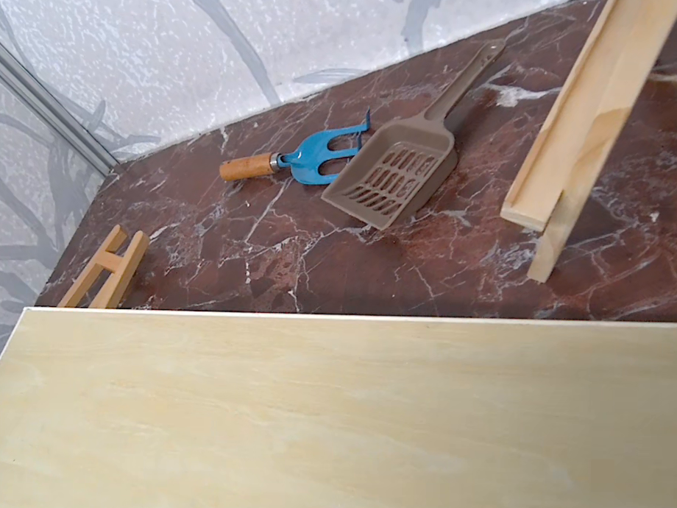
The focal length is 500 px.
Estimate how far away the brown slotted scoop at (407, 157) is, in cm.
42.2
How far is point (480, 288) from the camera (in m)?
0.345
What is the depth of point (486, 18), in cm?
50.7
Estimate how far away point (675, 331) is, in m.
0.242
